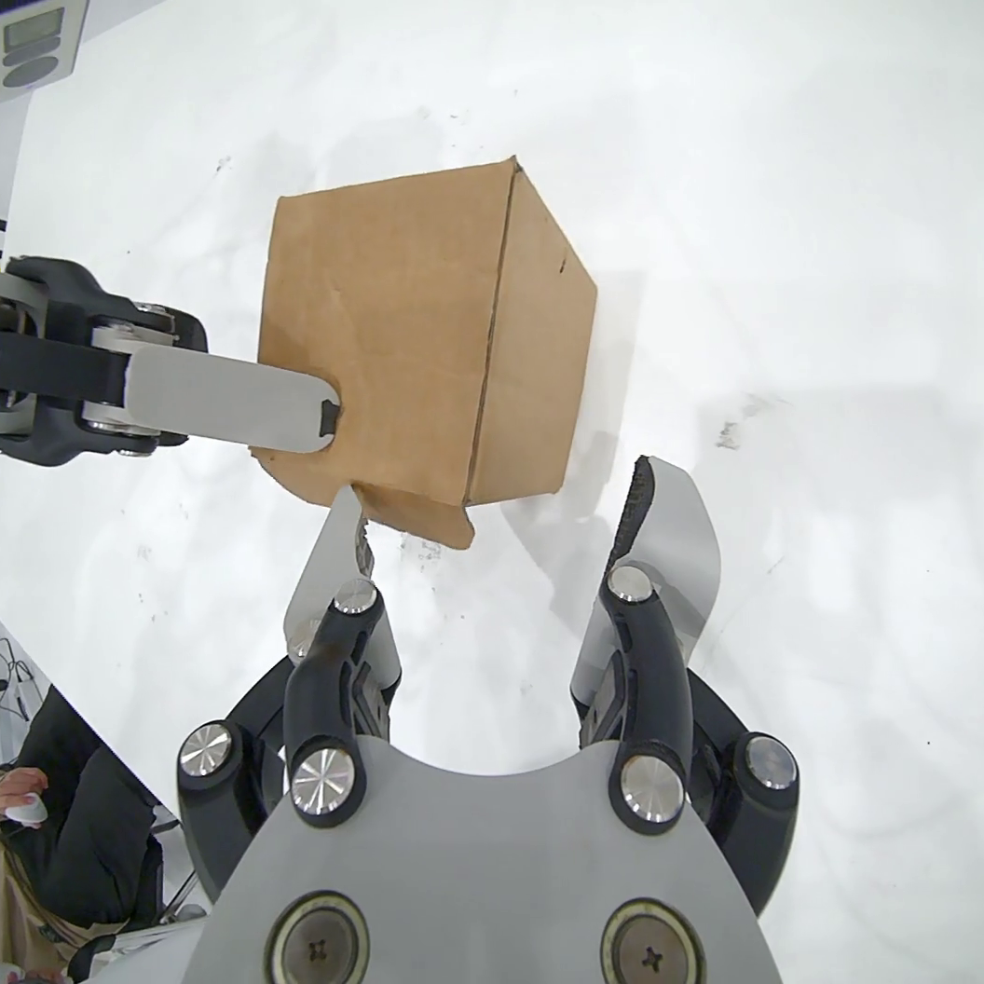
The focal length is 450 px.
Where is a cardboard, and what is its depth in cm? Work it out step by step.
Location: (441, 298)
Endpoints: (405, 530), (442, 171)
Size in pixels = sqrt((442 - 405)^2 + (530 - 171)^2) = 361 px
Actual size ≈ 9.2 cm
Distance = focal length * actual size / size in pixels = 450 * 9.2 / 361 = 11.5 cm
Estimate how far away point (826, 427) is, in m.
0.136
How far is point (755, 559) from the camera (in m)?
0.148
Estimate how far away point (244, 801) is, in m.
0.067
